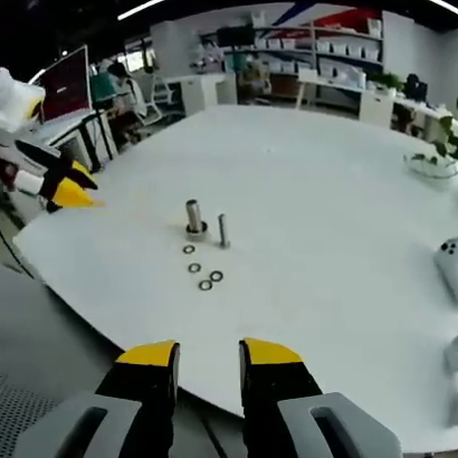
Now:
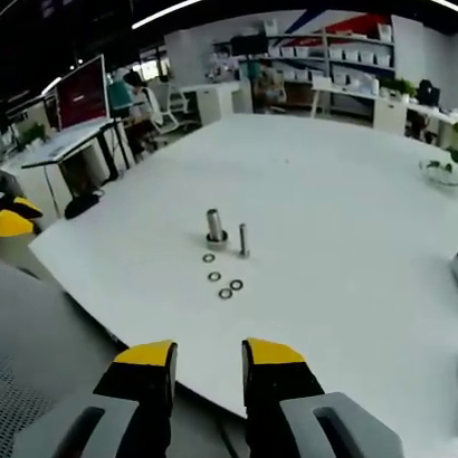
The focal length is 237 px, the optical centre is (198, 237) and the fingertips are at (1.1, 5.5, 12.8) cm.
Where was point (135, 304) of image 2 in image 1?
[117, 298]
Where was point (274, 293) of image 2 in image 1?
[255, 284]
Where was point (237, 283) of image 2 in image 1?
[217, 274]
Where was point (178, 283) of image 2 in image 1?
[158, 275]
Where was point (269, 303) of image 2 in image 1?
[251, 295]
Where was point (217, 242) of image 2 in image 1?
[197, 234]
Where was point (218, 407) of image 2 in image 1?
[210, 405]
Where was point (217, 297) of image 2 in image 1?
[197, 289]
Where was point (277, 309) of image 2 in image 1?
[259, 301]
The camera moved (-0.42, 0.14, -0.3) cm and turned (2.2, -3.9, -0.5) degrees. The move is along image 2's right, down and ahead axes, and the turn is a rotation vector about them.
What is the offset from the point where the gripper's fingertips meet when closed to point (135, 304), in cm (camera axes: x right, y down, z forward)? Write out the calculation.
Same point in image 1: (117, 298)
Lens distortion: small
Corrected for the turn = (117, 298) rotated by (-2.2, 3.9, 0.5) degrees = (133, 306)
Shift in x = 133 - 135 = -2 px, too small to triangulate
Depth: about 32.7 cm
Right of the camera: about -9.1 cm
Down from the camera: about 9.8 cm
From the fingertips = (right, down, depth) - fingertips = (-9.1, 9.8, 32.7) - (1.1, 5.5, 12.8) = (-10.2, 4.3, 19.9) cm
Between the fingers? no
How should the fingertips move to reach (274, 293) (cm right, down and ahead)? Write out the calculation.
Same point in image 1: (255, 284)
Lens distortion: small
Corrected for the turn = (255, 284) rotated by (-2.2, 3.9, 0.5) degrees = (272, 295)
Shift in x = 272 - 274 = -2 px, too small to triangulate
Depth: about 29.9 cm
Right of the camera: about 10.1 cm
Down from the camera: about 7.5 cm
From the fingertips = (right, down, depth) - fingertips = (10.1, 7.5, 29.9) - (1.1, 5.5, 12.8) = (9.0, 2.0, 17.1) cm
Between the fingers? no
